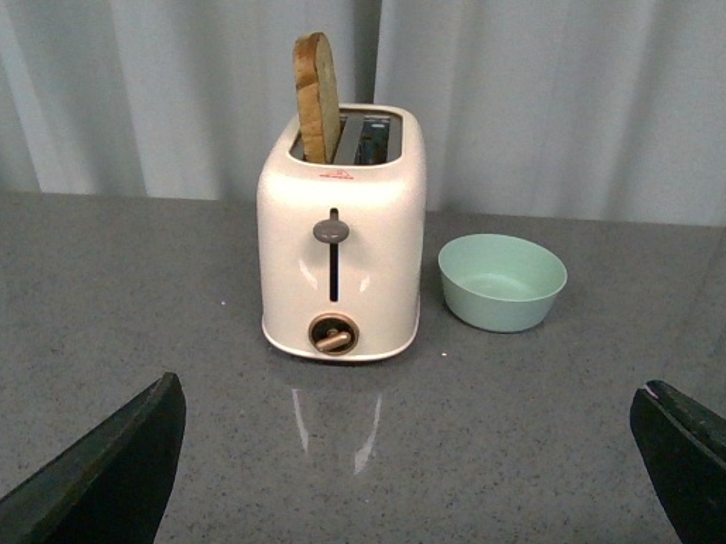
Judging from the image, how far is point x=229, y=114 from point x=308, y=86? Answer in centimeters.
31cm
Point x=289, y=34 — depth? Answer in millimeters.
617mm
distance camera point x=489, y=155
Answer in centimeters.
70cm
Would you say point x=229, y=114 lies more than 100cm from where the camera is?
no
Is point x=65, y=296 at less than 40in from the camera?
yes
